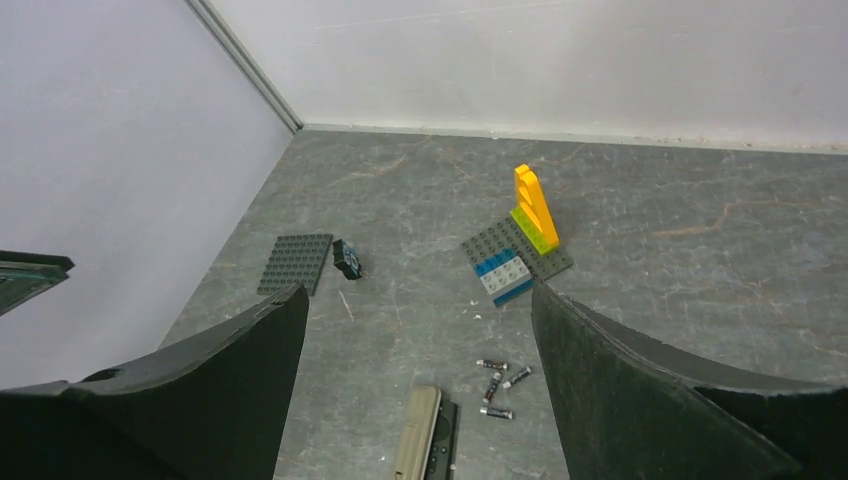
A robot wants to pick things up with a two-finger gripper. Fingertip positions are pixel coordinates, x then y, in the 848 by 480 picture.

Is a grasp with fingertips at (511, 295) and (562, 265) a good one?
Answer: No

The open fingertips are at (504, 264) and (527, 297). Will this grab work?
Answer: Yes

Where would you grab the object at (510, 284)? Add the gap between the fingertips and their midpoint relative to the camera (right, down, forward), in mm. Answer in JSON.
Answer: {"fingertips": [[483, 300], [532, 269]], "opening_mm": 85, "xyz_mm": [126, 65, 632]}

